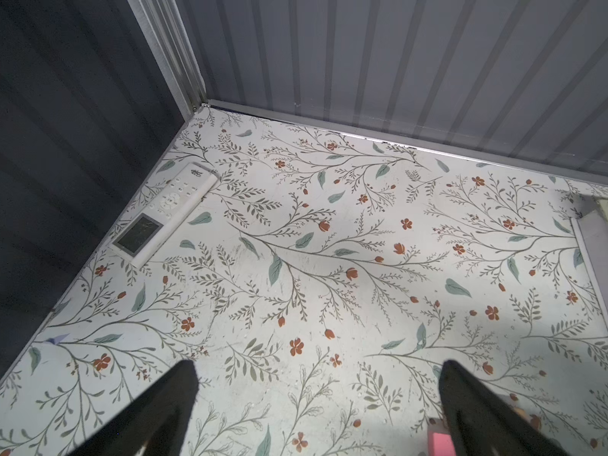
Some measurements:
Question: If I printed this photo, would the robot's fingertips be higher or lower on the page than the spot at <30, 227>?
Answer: The robot's fingertips are lower in the photo.

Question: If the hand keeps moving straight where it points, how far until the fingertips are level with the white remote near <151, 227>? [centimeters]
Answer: About 23.7 cm.

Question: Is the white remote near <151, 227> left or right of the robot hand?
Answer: Left for the white remote near <151, 227>.

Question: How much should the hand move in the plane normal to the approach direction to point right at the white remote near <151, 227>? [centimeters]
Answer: You'd move 21.7 cm to the left and 6.3 cm down.

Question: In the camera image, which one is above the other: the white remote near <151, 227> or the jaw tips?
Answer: In the camera image, the white remote near <151, 227> is above the jaw tips.

